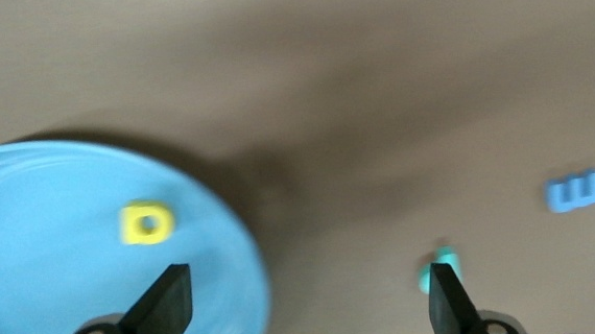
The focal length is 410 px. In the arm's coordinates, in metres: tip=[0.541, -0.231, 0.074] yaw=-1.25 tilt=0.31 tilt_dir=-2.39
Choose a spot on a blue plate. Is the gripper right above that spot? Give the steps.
Blue plate: pixel (68, 270)
Spot straight below the gripper: (301, 176)
Gap right in the picture ≈ -0.136 m
Gap up in the picture ≈ -0.043 m
Picture right, in the arm's axes = (cos(yaw), sin(yaw)) = (cos(-1.25), sin(-1.25)) = (0.315, -0.949)
Picture up, in the arm's axes = (-sin(yaw), cos(yaw)) = (0.949, 0.315)
Move = gap right × picture right + gap up × picture up = -0.136 × (0.315, -0.949) + (-0.043) × (0.949, 0.315) = (-0.084, 0.116) m
Target = tip + move = (0.541, -0.231) + (-0.084, 0.116) = (0.457, -0.115) m
Length of the move = √((-0.084)² + 0.116²) = 0.143 m
Lined up (within 0.02 m)? 0.143 ≥ 0.02, so no
